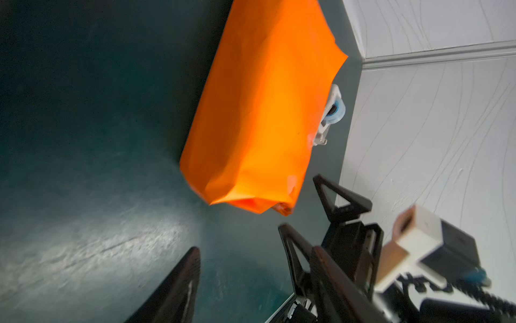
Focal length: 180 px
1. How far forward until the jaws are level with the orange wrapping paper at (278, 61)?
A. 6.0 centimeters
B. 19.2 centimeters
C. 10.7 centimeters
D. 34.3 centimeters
C
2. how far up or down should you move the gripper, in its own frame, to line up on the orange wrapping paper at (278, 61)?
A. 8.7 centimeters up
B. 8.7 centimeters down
A
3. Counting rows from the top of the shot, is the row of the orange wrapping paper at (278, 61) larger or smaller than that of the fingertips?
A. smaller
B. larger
A
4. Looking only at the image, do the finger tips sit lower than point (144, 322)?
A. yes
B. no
B
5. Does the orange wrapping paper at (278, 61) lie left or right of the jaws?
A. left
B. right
B
